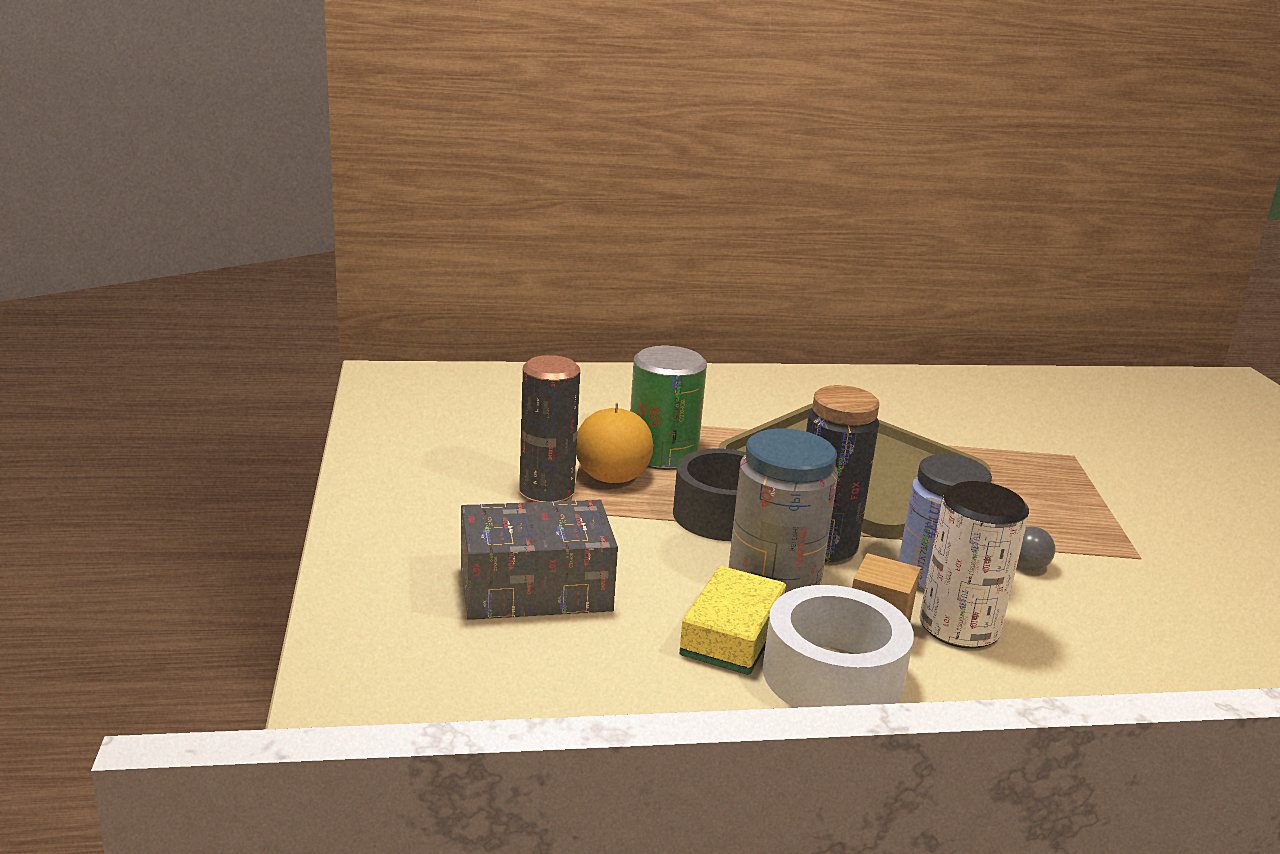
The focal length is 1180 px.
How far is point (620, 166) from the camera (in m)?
1.43
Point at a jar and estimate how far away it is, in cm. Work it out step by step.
Pixel: (784, 507)
Edge pixels: (772, 578), (795, 430)
Apparent span = √((795 − 772)² + (578 − 430)²) = 150 px
True span ≈ 12.5 cm
Depth = focal length × true span / apparent span = 1180 × 12.5 / 150 = 98.3 cm
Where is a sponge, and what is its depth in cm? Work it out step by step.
Pixel: (730, 620)
Edge pixels: (691, 607), (767, 629)
Apparent span = √((767 − 691)² + (629 − 607)²) = 79 px
True span ≈ 6.1 cm
Depth = focal length × true span / apparent span = 1180 × 6.1 / 79 = 91.1 cm
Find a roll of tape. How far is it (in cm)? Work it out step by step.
Pixel: (842, 630)
Edge pixels: (765, 646), (911, 646)
Apparent span = 911 − 765 = 146 px
True span ≈ 10.6 cm
Depth = focal length × true span / apparent span = 1180 × 10.6 / 146 = 85.7 cm
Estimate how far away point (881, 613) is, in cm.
90.2
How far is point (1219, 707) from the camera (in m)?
0.53
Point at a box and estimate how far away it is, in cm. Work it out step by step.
Pixel: (537, 559)
Edge pixels: (461, 562), (616, 556)
Apparent span = √((616 − 461)² + (562 − 556)²) = 155 px
True span ≈ 12.2 cm
Depth = focal length × true span / apparent span = 1180 × 12.2 / 155 = 92.9 cm
